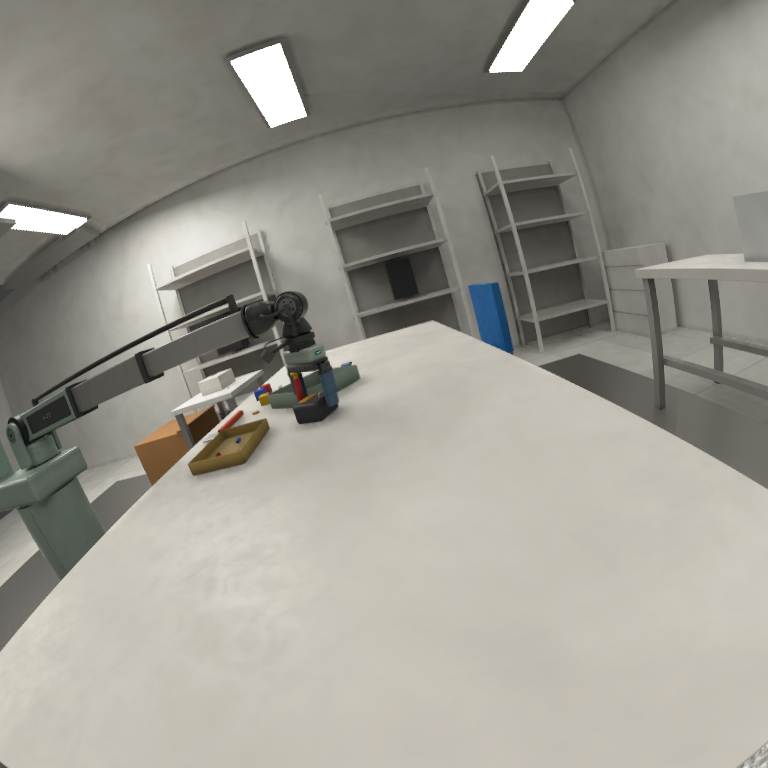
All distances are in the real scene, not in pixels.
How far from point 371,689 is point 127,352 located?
5064 mm

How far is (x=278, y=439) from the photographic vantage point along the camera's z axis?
2.504 ft

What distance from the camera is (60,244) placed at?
3.024 metres

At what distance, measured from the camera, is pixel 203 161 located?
3.168 metres

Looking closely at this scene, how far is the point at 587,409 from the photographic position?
483 millimetres

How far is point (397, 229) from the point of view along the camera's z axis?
12.442ft

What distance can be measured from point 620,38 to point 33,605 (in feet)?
21.192

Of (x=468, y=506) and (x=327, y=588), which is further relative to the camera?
(x=468, y=506)

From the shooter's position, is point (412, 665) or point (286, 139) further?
point (286, 139)

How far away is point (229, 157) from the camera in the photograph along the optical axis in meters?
3.327

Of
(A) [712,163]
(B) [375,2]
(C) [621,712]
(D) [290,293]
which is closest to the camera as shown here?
(C) [621,712]

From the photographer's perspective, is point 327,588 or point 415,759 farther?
point 327,588

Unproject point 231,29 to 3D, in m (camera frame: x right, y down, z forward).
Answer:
(-0.954, -2.219, 1.443)

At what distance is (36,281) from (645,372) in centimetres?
735.9

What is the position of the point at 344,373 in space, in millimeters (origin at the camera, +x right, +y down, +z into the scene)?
(-112, -30, 1055)

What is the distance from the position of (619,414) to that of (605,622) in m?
0.329

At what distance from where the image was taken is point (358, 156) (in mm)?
3599

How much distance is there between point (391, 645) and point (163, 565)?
329 mm

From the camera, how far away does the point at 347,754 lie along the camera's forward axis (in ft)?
0.459

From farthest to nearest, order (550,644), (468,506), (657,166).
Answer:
(657,166) > (468,506) > (550,644)

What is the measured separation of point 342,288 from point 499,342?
2.234 metres

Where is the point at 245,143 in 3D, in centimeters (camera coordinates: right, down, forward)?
(-144.2, -250.4, 315.0)

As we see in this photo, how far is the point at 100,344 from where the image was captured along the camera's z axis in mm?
3954
